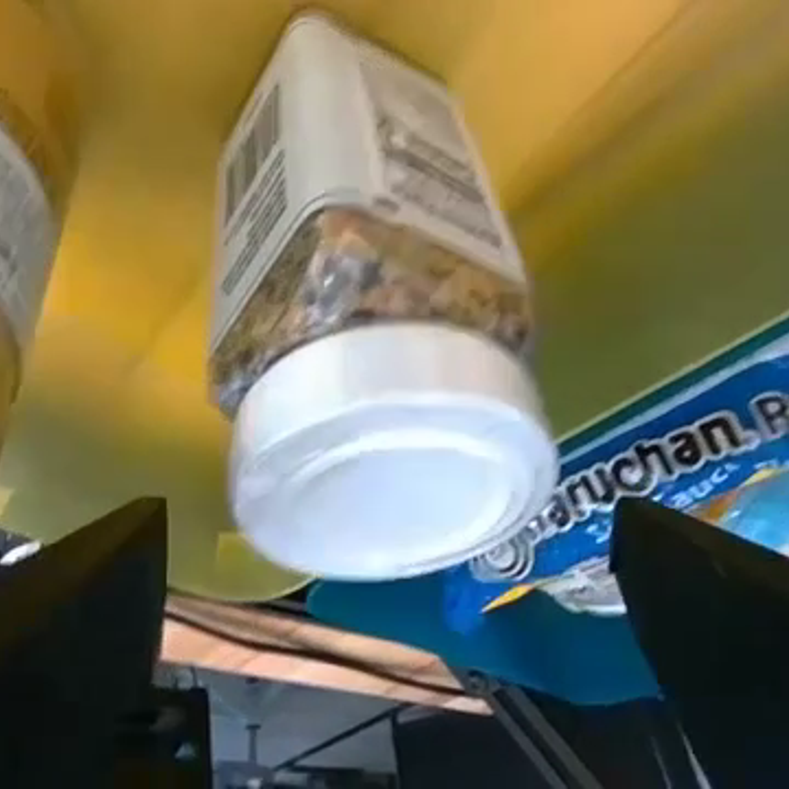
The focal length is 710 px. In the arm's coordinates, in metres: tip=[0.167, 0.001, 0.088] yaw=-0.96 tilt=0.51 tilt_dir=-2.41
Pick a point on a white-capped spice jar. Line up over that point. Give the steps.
White-capped spice jar: pixel (369, 329)
Going straight down, the gripper lands at: (395, 518)
Error right in the image ≈ -0.003 m
Error up in the image ≈ 0.027 m
Image right, in the arm's axes = (cos(yaw), sin(yaw)) = (cos(-0.96), sin(-0.96)) = (0.574, -0.819)
Image up, in the arm's axes = (-sin(yaw), cos(yaw)) = (0.819, 0.574)
Move = error right × image right + error up × image up = -0.003 × (0.574, -0.819) + 0.027 × (0.819, 0.574) = (0.020, 0.018) m
Goal = tip + move = (0.167, 0.001) + (0.020, 0.018) = (0.187, 0.019) m
Length of the move = √(0.020² + 0.018²) = 0.027 m
Lined up before the move (within 0.02 m)? 0.027 ≥ 0.02, so no
